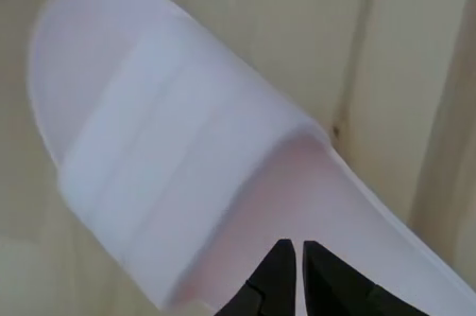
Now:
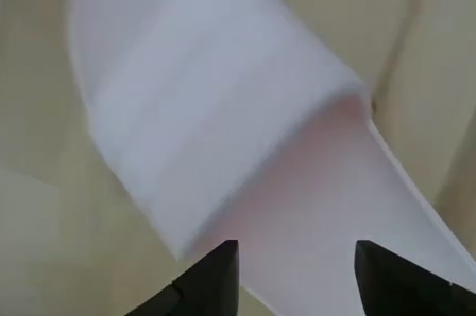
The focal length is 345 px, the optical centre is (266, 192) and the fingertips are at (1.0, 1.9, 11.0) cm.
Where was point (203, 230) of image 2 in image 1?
[184, 277]
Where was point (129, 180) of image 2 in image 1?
[104, 238]
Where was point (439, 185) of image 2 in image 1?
[410, 199]
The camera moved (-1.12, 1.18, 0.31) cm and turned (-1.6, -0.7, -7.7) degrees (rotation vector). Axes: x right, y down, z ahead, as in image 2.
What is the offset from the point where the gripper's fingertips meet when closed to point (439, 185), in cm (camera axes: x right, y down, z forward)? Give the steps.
Match in image 1: (410, 199)
Lens distortion: small
Without the rotation = (410, 199) rotated by (1.6, 0.7, 7.7) degrees = (413, 209)
Parallax in x = 413 − 439 = -26 px
Pixels from centre = 413 − 266 = 147 px
Depth = (focal length × move right − pixels from centre × move ahead) / parallax = (345 × (-1.12) − 147 × 0.31) / (-26) = (-386.4 − 45.57) / (-26) = -431.97 / (-26) = 16.6 cm
Right of the camera = (x − centre x) × depth / focal length = (439 − 266) × 16.6 / 345 = 8.3 cm
Down from the camera = (y − centre y) × depth / focal length = (185 − 192) × 16.6 / 345 = -0.3 cm
From the fingertips = (right, down, depth) − fingertips = (8.3, -0.3, 16.6) − (1.0, 1.9, 11.0) = (7.3, -2.2, 5.6) cm
If I closed now, would that point be between the fingertips? no
